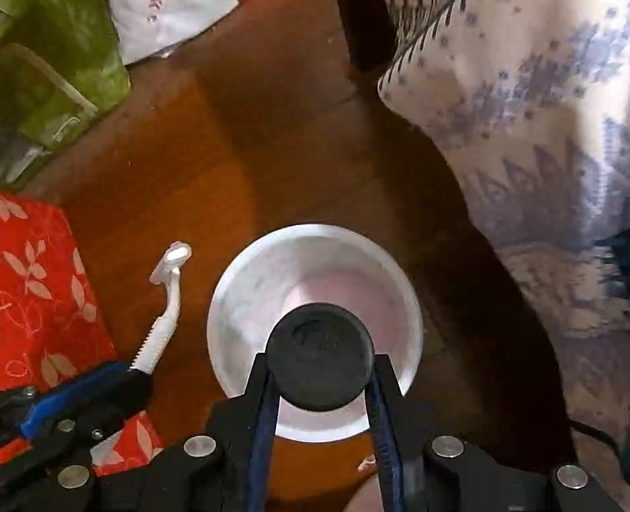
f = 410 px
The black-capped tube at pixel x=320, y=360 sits 11.0 cm from the camera.
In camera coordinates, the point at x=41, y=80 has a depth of 49.4 cm.
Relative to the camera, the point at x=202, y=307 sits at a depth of 56.7 cm.
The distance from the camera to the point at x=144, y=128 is 62.5 cm.
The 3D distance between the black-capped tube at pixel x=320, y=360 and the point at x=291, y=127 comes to 51.5 cm.
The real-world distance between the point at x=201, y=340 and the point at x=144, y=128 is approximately 35.8 cm.
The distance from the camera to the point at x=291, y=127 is 57.7 cm.
